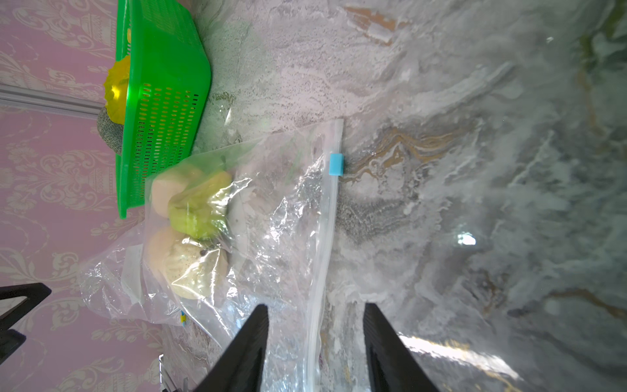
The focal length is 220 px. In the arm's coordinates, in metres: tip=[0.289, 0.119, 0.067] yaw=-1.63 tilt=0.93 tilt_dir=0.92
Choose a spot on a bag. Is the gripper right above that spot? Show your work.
Bag: pixel (240, 207)
Where the gripper would land: (385, 282)
Gap right in the image ≈ -0.193 m
Gap up in the image ≈ 0.033 m
Image right, in the arm's axes = (cos(yaw), sin(yaw)) = (cos(-1.63), sin(-1.63)) = (-0.059, -0.998)
Image up, in the arm's axes = (-sin(yaw), cos(yaw)) = (0.998, -0.059)
Move = gap right × image right + gap up × image up = -0.193 × (-0.059, -0.998) + 0.033 × (0.998, -0.059) = (0.044, 0.191) m
Target = tip + move = (0.289, 0.119) + (0.044, 0.191) = (0.333, 0.310) m
Length of the move = √(0.044² + 0.191²) = 0.196 m
Lined up (within 0.02 m)? 0.196 ≥ 0.02, so no
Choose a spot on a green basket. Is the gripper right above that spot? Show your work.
Green basket: pixel (170, 71)
Where the gripper would land: (385, 282)
Gap right in the image ≈ -0.267 m
Gap up in the image ≈ 0.197 m
Image right, in the arm's axes = (cos(yaw), sin(yaw)) = (cos(-1.63), sin(-1.63)) = (-0.059, -0.998)
Image up, in the arm's axes = (-sin(yaw), cos(yaw)) = (0.998, -0.059)
Move = gap right × image right + gap up × image up = -0.267 × (-0.059, -0.998) + 0.197 × (0.998, -0.059) = (0.212, 0.255) m
Target = tip + move = (0.289, 0.119) + (0.212, 0.255) = (0.501, 0.374) m
Length of the move = √(0.212² + 0.255²) = 0.332 m
Lined up (within 0.02 m)? 0.332 ≥ 0.02, so no
